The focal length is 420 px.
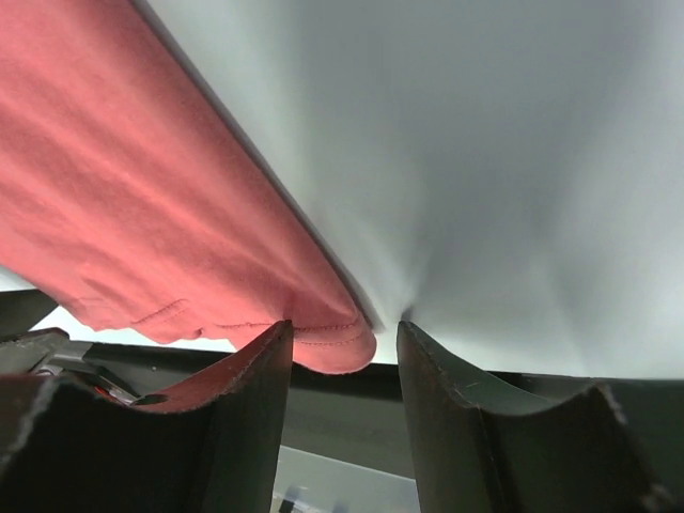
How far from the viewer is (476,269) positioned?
0.124 metres

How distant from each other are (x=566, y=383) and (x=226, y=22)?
0.518ft

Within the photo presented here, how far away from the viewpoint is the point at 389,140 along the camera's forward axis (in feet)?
0.333

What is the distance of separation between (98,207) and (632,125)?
0.164 metres

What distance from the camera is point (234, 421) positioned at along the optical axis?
7.7 cm

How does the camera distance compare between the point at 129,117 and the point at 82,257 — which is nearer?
the point at 129,117

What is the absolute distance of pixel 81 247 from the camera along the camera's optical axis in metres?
0.180

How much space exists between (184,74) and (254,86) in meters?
0.020

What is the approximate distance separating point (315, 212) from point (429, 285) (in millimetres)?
45

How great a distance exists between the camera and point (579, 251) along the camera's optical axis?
10.5 centimetres

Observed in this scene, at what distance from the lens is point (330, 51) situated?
0.295ft

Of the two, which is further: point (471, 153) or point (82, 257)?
point (82, 257)

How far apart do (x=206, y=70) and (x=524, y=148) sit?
0.082m

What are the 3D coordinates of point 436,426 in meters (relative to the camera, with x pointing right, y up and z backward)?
(0.019, -0.036, -0.089)

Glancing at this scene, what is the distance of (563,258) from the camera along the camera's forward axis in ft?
0.357

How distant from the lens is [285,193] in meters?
0.129

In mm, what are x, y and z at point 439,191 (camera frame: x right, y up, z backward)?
(24, 20, -108)

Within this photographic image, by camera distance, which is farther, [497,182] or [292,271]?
[292,271]

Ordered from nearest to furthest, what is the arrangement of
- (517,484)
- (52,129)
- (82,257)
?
(517,484), (52,129), (82,257)

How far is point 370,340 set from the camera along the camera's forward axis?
161 millimetres

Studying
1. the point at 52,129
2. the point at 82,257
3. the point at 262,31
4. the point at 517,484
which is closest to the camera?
the point at 517,484

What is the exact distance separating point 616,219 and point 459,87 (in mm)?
50

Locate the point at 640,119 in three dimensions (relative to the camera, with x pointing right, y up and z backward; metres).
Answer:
(0.058, 0.029, -0.078)
